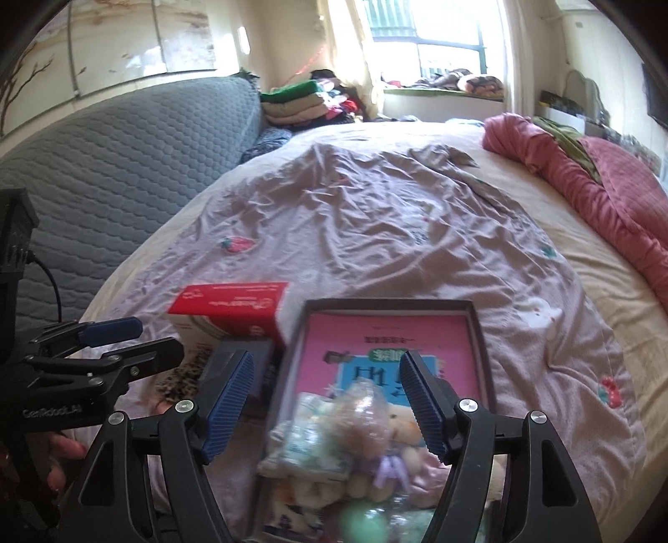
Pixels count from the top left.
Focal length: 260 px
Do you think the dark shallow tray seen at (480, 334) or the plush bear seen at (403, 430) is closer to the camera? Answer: The plush bear.
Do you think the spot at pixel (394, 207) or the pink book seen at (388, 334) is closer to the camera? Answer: The pink book seen at (388, 334).
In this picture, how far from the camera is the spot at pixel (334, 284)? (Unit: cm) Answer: 41.0 cm.
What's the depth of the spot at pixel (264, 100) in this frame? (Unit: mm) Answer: 1500 mm.
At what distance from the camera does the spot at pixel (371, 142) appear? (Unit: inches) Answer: 41.4 in.
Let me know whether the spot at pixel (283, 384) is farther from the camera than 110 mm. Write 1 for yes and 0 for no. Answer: 1
